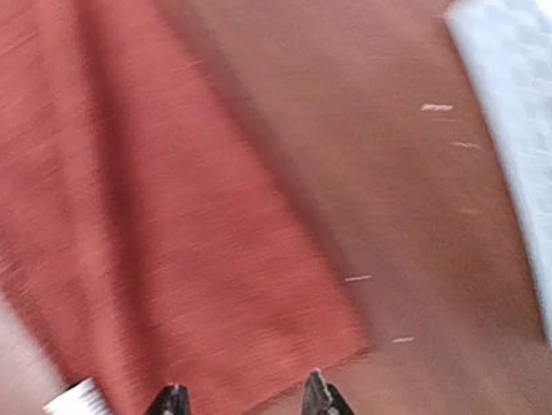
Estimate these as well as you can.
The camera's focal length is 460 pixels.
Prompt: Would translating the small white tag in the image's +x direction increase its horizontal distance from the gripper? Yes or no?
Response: No.

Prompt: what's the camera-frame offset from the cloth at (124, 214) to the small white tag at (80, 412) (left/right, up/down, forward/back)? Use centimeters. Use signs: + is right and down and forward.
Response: (-1.8, 8.5, -2.7)

